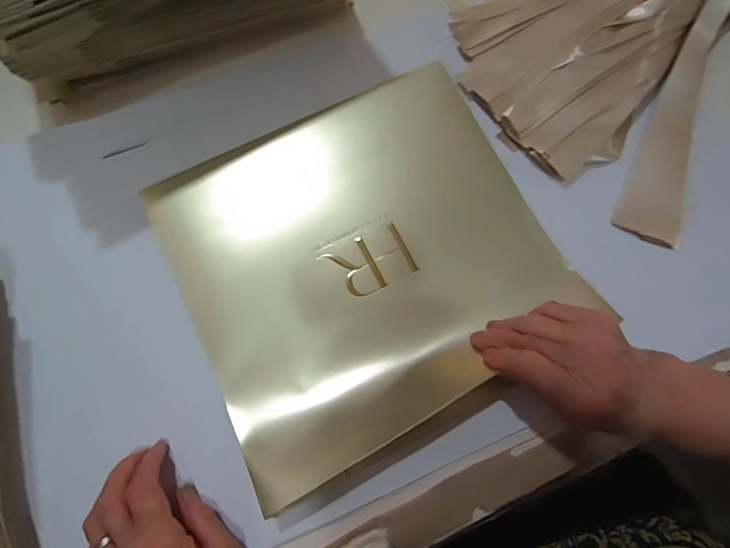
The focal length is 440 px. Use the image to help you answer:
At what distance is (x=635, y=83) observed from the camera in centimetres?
43.2

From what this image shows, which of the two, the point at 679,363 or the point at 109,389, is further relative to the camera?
the point at 109,389

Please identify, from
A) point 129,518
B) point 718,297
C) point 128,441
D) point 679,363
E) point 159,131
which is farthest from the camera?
point 718,297

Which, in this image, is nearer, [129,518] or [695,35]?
[129,518]

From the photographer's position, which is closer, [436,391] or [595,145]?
[436,391]

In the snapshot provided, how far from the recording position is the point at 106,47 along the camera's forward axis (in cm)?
39.0

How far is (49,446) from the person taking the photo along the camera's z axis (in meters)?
0.349

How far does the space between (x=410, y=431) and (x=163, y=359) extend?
0.886 ft

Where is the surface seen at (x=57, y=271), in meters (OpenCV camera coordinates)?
(-0.285, -0.002, 0.402)

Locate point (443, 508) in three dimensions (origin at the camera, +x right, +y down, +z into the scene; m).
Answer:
(0.058, 0.174, 0.325)

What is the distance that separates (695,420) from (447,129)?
0.948 feet

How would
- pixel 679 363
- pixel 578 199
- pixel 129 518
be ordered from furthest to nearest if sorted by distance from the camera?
pixel 578 199 > pixel 679 363 > pixel 129 518

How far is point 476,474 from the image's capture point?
0.332m

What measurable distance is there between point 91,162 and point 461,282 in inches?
14.17

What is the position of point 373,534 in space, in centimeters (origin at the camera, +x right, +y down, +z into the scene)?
(0.6, 19.0, 31.9)

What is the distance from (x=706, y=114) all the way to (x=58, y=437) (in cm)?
73.3

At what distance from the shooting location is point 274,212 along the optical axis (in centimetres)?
38.9

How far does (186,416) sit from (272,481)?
0.188 m

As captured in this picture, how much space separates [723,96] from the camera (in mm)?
492

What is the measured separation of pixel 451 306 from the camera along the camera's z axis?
37.1cm

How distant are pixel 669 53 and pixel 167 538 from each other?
1.956 feet

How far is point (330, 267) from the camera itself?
1.227 ft

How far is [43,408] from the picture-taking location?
1.166ft
